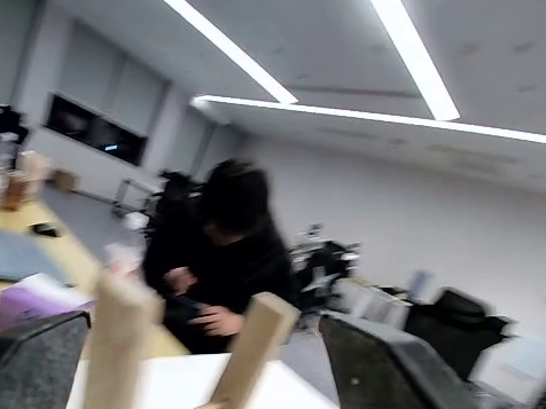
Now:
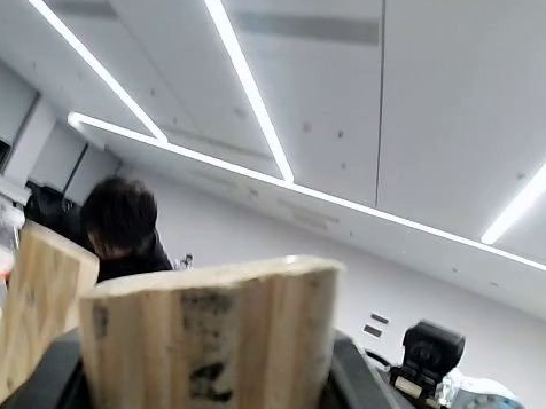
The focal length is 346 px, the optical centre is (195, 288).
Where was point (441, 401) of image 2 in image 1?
out of view
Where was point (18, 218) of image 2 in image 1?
[139, 222]
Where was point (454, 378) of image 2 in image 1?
out of view
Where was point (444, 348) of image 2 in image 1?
out of view
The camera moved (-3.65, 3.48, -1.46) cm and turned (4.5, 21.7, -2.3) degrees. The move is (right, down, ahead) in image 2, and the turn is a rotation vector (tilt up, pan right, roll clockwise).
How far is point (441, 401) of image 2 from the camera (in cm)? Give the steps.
Match in image 1: out of view, so can't triangulate
Depth ≈ 30.0 cm
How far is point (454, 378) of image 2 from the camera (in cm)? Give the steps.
Match in image 1: out of view, so can't triangulate
Depth ≈ 31.7 cm
